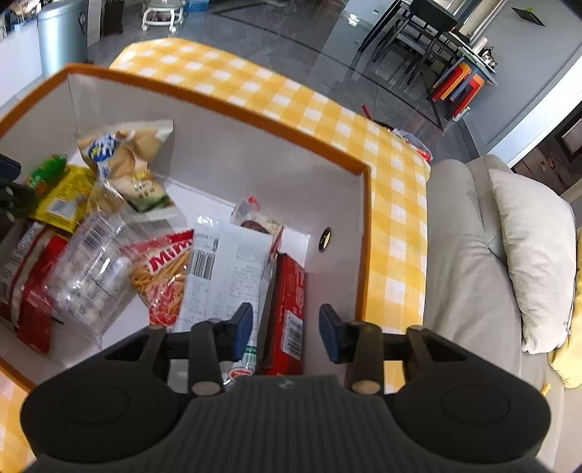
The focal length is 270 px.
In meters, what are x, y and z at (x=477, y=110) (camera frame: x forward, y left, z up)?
(1.826, -1.753, 1.245)

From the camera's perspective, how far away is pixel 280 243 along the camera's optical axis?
249mm

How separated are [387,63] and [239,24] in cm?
153.1

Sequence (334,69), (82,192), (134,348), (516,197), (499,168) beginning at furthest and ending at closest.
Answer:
(334,69) > (499,168) > (516,197) > (82,192) > (134,348)

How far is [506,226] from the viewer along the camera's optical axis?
0.430 meters

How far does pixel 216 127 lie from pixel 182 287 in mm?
123

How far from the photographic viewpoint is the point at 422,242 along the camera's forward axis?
35.8 cm

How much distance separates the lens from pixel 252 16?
169.3 cm

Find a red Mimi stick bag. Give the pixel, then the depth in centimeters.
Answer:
[163, 276], 17.9 centimeters

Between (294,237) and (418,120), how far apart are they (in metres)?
1.927

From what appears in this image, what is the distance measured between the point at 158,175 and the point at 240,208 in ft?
0.319

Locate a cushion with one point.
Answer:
[531, 251]

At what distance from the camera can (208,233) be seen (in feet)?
0.647

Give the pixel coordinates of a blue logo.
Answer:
[105,148]

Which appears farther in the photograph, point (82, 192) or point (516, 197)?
point (516, 197)

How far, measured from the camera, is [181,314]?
160 millimetres

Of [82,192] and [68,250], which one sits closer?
[68,250]

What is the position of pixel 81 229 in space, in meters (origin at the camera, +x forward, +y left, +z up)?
(0.159, 0.152, 0.012)

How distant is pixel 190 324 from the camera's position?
0.159 metres

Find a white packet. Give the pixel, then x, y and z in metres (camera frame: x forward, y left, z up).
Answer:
(221,276), at (0.183, 0.045, -0.021)

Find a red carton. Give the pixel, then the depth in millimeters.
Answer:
(289,302), 202 millimeters

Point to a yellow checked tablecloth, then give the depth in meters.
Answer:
(397, 203), 0.376 meters

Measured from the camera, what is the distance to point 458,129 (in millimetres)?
2020
